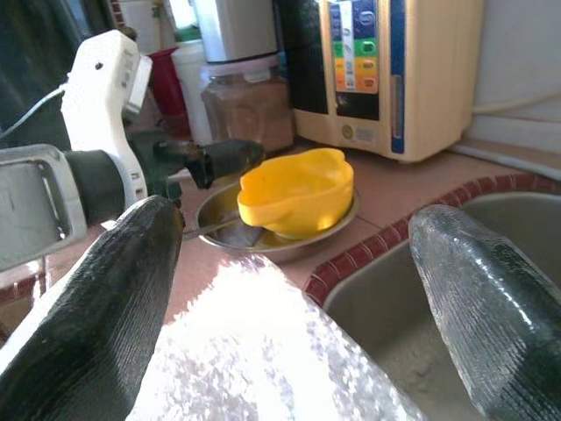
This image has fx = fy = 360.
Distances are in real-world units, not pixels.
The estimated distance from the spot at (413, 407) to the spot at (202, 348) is 12 centimetres.
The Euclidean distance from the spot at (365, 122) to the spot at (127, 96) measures 30 centimetres.
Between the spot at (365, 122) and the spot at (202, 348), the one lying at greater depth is the spot at (365, 122).
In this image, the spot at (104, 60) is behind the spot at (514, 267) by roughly 13 centimetres.
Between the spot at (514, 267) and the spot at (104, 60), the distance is 22 centimetres.
